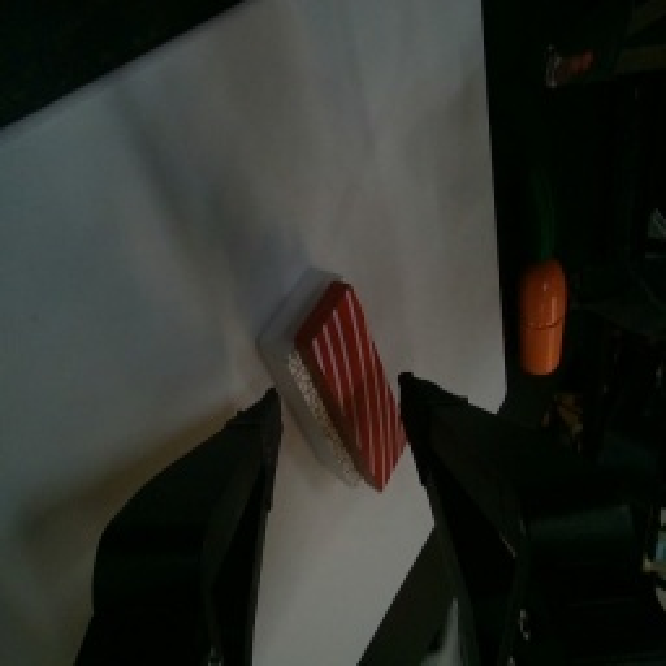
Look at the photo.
Prompt: Determine whether the point at 258,347 or the point at 245,42 is closer to the camera.
Response: The point at 245,42.

Prompt: Determine whether the point at 79,92 or the point at 258,29 is closer to the camera.
Response: The point at 79,92.

Prompt: Determine whether the point at 76,79 or the point at 334,173 is closer to the camera.
Response: The point at 76,79.

Prompt: Estimate the camera's range to the point at 495,295.
Response: 29.5 centimeters.

Prompt: Distance of the point at 76,79 relative to the point at 495,295?
Response: 26.4 centimeters.

